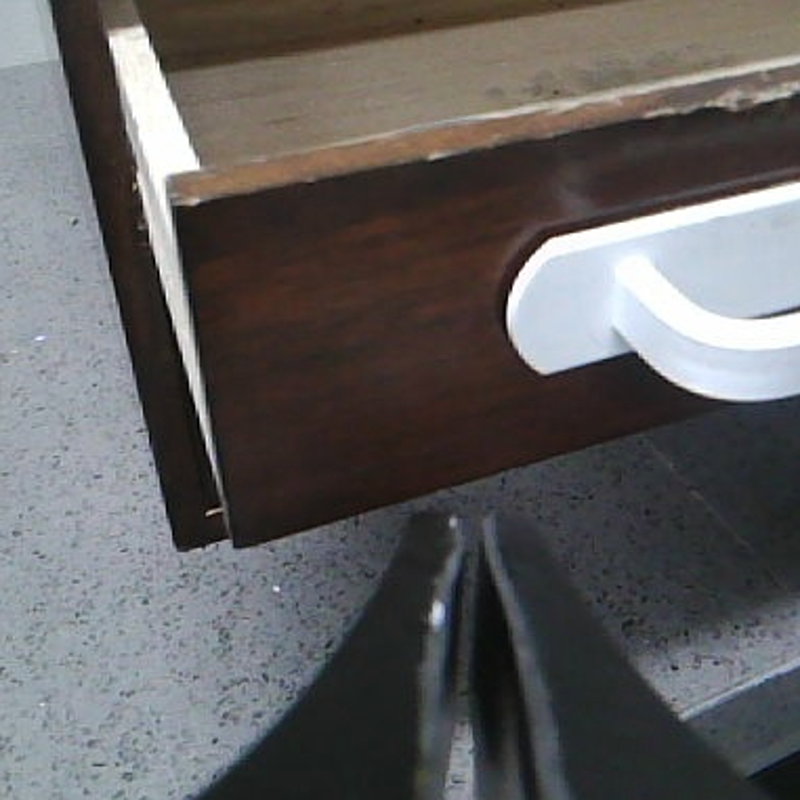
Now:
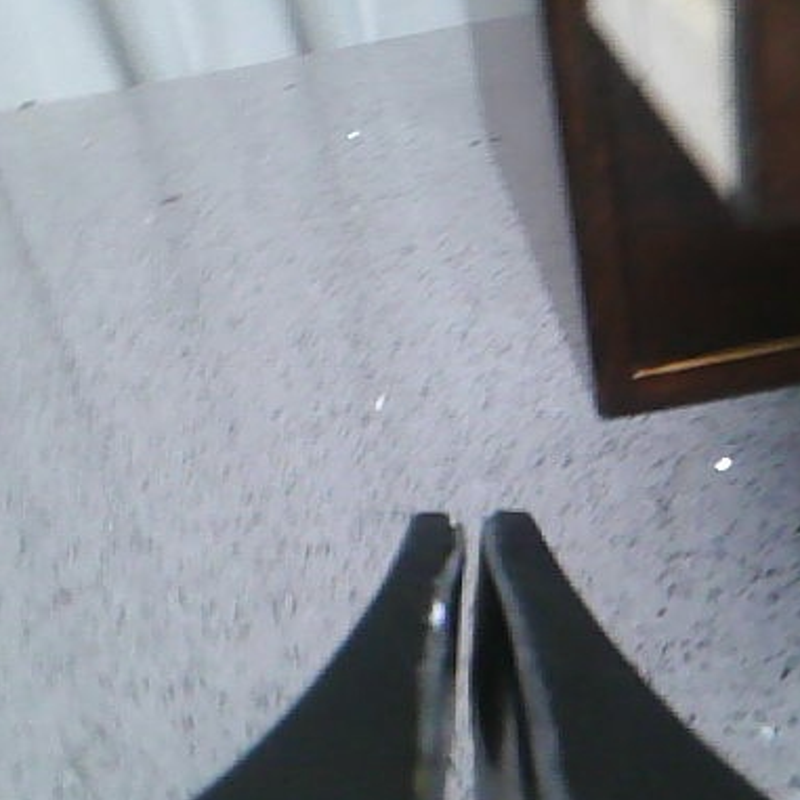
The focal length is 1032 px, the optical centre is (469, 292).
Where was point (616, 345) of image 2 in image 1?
[188, 491]
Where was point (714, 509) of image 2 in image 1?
[265, 633]
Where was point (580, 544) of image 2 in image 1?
[152, 683]
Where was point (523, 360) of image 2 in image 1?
[112, 489]
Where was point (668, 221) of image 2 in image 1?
hidden
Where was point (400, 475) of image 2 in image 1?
out of view
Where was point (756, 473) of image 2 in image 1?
[301, 594]
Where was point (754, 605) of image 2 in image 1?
hidden
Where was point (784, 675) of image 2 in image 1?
hidden
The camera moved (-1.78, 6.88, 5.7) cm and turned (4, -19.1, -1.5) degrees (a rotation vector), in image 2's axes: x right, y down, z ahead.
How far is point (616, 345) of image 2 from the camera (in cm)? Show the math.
In image 1: (188, 491)
Lens distortion: small
Corrected for the turn = (188, 491) rotated by (-4, 19.1, 1.5) degrees = (531, 556)
Shift in y = 556 - 345 = 211 px
Pixels from centre = 556 - 292 = 264 px
Depth = (focal length * move down - pixels from centre * move ahead) / shift = (1032 * 6.88 - 264 * 5.7) / 211 = (7100.16 - 1504.8) / 211 = 5595.36 / 211 = 26.5 cm
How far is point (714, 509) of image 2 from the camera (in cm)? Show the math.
In image 1: (265, 633)
Lens distortion: small
Corrected for the turn = (265, 633) rotated by (-4, 19.1, 1.5) degrees = (602, 710)
Shift in y = 710 - 509 = 201 px
Pixels from centre = 710 - 292 = 418 px
Depth = (focal length * move down - pixels from centre * move ahead) / shift = (1032 * 6.88 - 418 * 5.7) / 201 = (7100.16 - 2382.6) / 201 = 4717.56 / 201 = 23.5 cm
